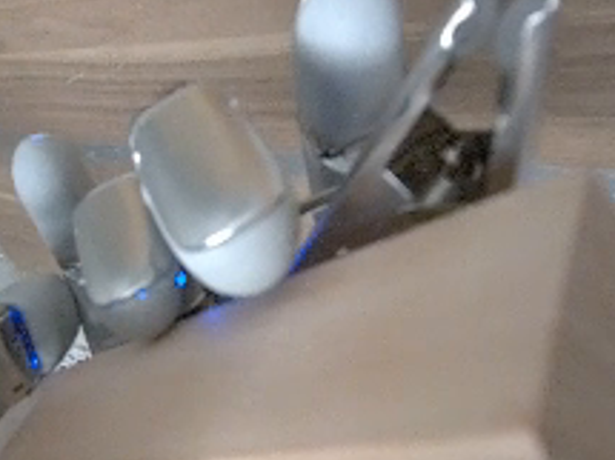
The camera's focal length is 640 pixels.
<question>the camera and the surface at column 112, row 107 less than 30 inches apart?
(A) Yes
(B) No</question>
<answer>A</answer>
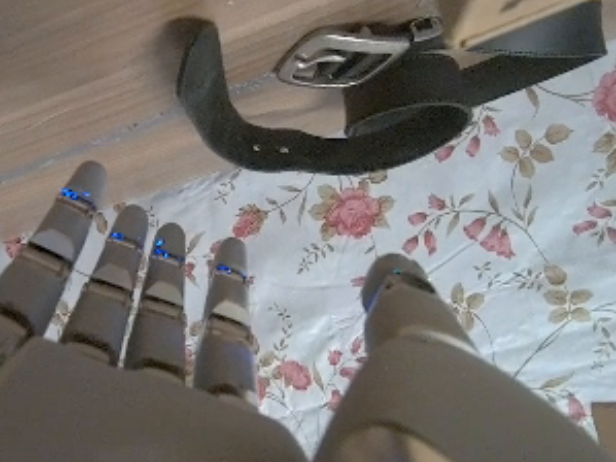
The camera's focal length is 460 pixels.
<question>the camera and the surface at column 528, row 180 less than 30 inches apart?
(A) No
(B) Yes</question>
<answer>B</answer>
